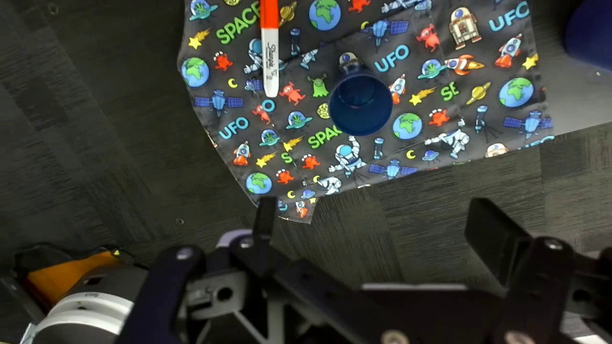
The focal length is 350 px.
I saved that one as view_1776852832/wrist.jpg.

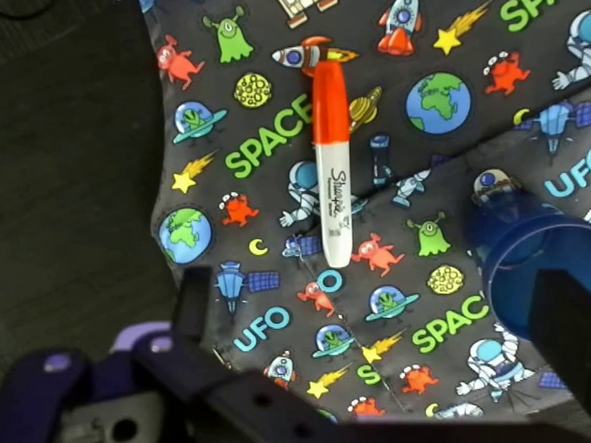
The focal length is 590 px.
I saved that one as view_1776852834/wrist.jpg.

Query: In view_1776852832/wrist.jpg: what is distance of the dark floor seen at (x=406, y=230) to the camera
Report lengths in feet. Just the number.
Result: 5
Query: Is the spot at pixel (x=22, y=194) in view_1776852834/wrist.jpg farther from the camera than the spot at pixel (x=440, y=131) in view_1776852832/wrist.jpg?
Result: Nope
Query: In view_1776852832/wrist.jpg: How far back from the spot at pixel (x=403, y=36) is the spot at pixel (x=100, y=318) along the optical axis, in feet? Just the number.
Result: 4
